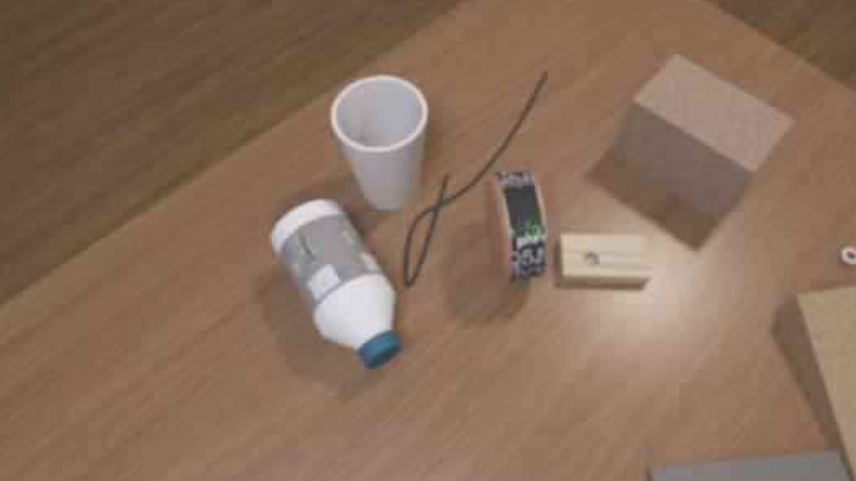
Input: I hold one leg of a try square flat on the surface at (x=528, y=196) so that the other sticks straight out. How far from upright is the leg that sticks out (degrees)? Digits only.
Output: 1
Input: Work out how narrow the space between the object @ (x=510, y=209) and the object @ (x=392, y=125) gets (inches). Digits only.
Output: 2.2
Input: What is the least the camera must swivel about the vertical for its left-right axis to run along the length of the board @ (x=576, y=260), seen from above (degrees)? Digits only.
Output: 3
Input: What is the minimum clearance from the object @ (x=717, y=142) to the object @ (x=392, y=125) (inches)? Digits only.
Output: 6.7
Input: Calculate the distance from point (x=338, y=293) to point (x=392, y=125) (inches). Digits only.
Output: 6.3
